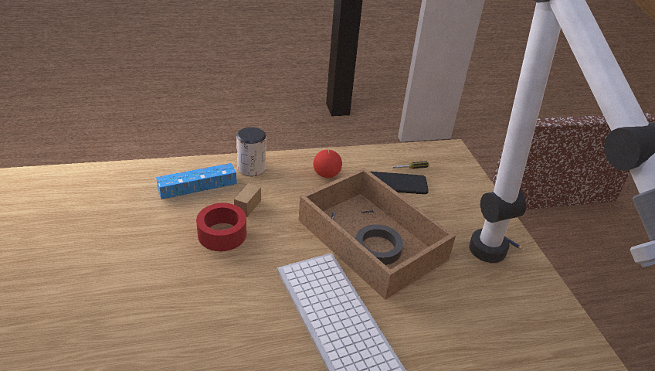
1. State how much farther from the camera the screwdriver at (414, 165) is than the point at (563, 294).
0.32 m.
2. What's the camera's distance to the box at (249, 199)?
1.31 m.
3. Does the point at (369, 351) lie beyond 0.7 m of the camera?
Yes.
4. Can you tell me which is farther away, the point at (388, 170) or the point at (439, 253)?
The point at (388, 170).
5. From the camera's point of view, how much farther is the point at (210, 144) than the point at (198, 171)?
1.34 m.
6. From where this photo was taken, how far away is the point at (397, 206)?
1.32 m.
